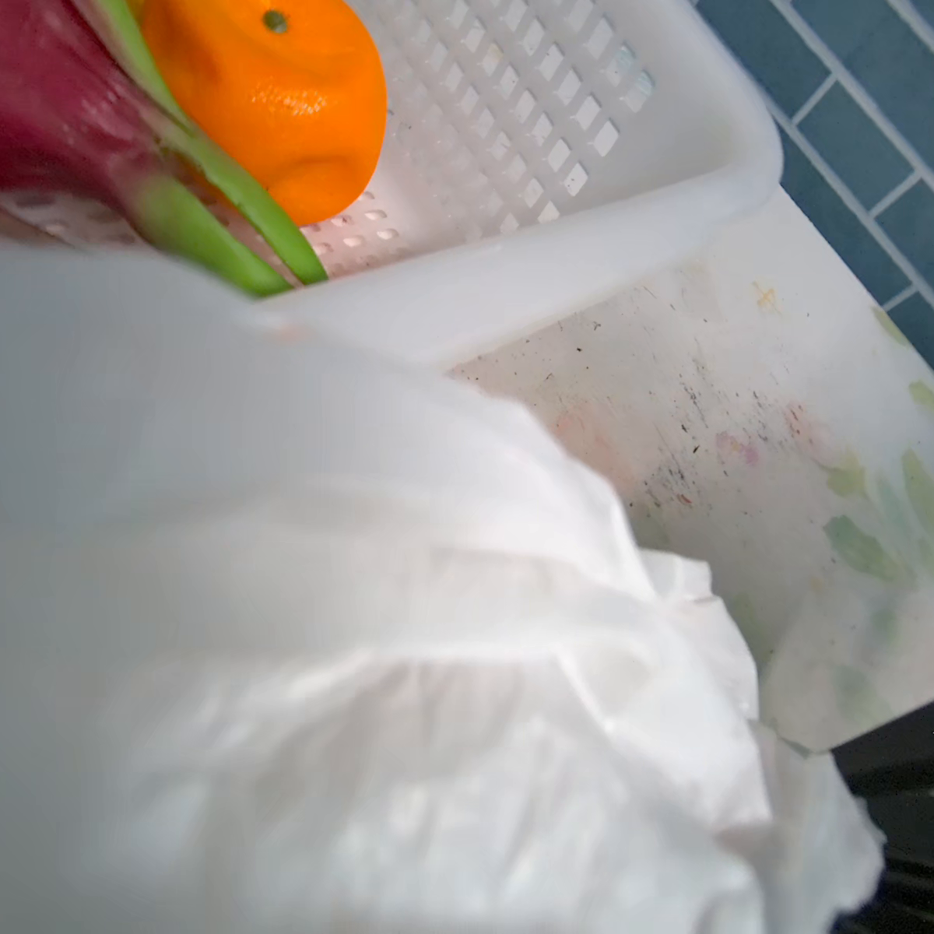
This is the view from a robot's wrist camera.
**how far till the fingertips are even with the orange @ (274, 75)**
About 0.133 meters along the axis.

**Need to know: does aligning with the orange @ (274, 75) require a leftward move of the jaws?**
yes

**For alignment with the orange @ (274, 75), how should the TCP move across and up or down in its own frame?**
Move the gripper 0.053 meters left and 0.126 meters up.

